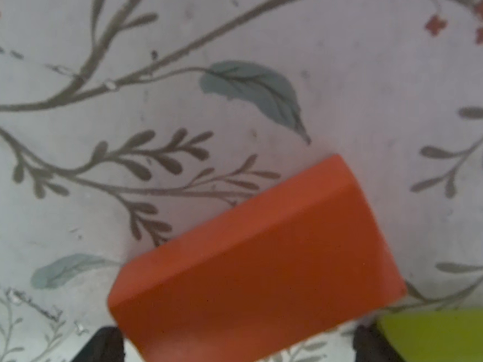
Question: Within the frame, could more equal-width items be lined up side by side to the left of the green block near (461, 349) than to its right?
Answer: Yes

Question: If this image loads line by line from the top down, which of the red-orange block near (284, 266) or the green block near (461, 349) appears on screen first?
Answer: The red-orange block

Question: To move the green block near (461, 349) off the picture by the shortest route, should it be slid right or left?
Answer: Right

